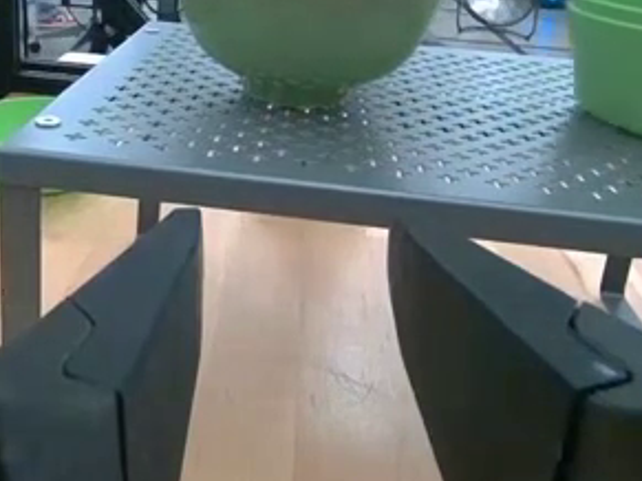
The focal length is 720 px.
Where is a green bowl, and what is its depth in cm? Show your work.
Pixel: (305, 40)
Opposite edges: (191, 27), (410, 55)
Apparent size = √((410 − 191)² + (55 − 27)²) = 221 px
Actual size ≈ 9.4 cm
Distance = focal length × actual size / apparent size = 720 × 9.4 / 221 = 30.6 cm
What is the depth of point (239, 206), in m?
0.233
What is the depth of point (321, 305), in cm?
46.4
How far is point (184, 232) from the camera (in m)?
0.095
